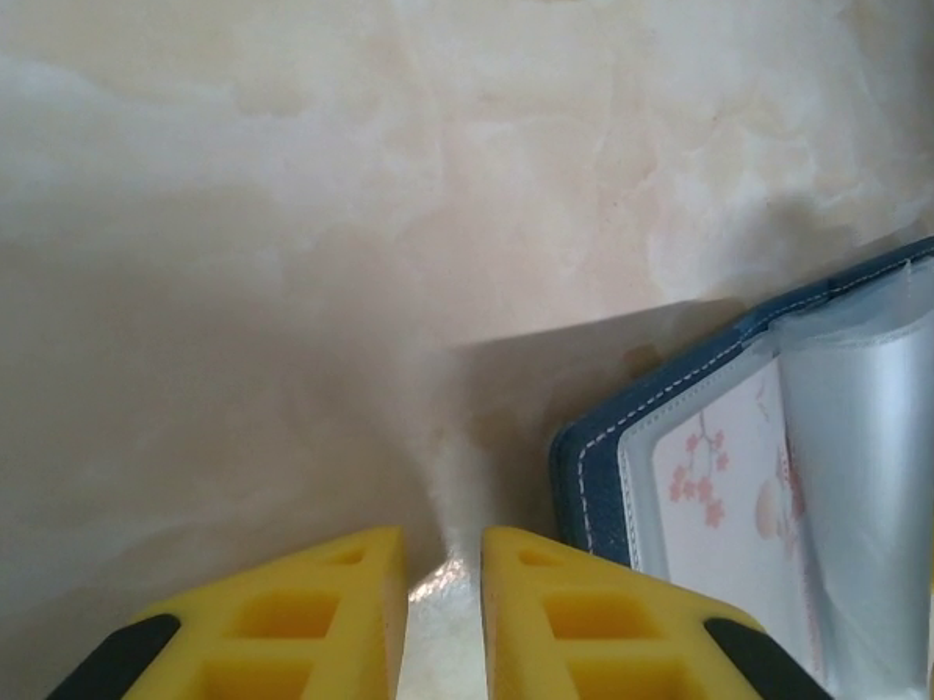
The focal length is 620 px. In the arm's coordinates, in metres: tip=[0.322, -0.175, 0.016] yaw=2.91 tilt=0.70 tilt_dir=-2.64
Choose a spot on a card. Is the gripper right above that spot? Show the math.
Card: pixel (729, 481)
Going straight down, the gripper lands at: (427, 545)
Offset right in the picture: about 0.059 m
Offset up in the picture: about 0.006 m
Picture right, in the arm's axes = (cos(yaw), sin(yaw)) = (cos(2.91), sin(2.91)) = (-0.973, 0.230)
Picture up, in the arm's axes = (-sin(yaw), cos(yaw)) = (-0.230, -0.973)
Move = offset right * picture right + offset up * picture up = 0.059 * (-0.973, 0.230) + 0.006 * (-0.230, -0.973) = (-0.059, 0.008) m
New position = tip + move = (0.322, -0.175) + (-0.059, 0.008) = (0.263, -0.167) m
Distance to move = sqrt((-0.059)^2 + 0.008^2) = 0.060 m
Lined up (within 0.02 m)? 0.060 >= 0.02, so no
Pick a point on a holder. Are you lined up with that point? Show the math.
Holder: pixel (632, 429)
Going straight down, the gripper lands at: (427, 545)
Offset right in the picture: about 0.030 m
Offset up in the picture: about 0.018 m
Picture right, in the arm's axes = (cos(yaw), sin(yaw)) = (cos(2.91), sin(2.91)) = (-0.973, 0.230)
Picture up, in the arm's axes = (-sin(yaw), cos(yaw)) = (-0.230, -0.973)
Move = offset right * picture right + offset up * picture up = 0.030 * (-0.973, 0.230) + 0.018 * (-0.230, -0.973) = (-0.033, -0.011) m
New position = tip + move = (0.322, -0.175) + (-0.033, -0.011) = (0.289, -0.186) m
Distance to move = sqrt((-0.033)^2 + (-0.011)^2) = 0.035 m
Lined up (within 0.02 m)? 0.035 >= 0.02, so no
